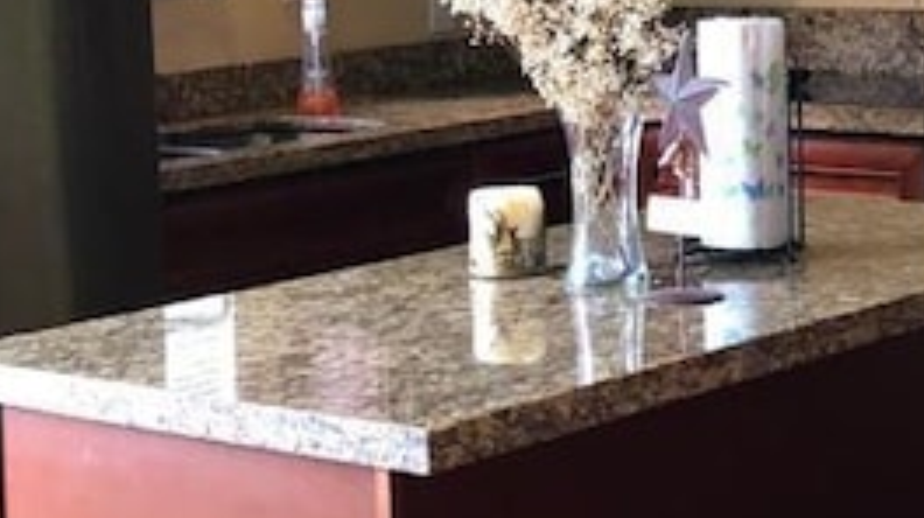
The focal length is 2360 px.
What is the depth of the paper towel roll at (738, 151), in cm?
269.3
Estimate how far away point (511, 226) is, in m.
2.69
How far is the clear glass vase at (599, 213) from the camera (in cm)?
261.3
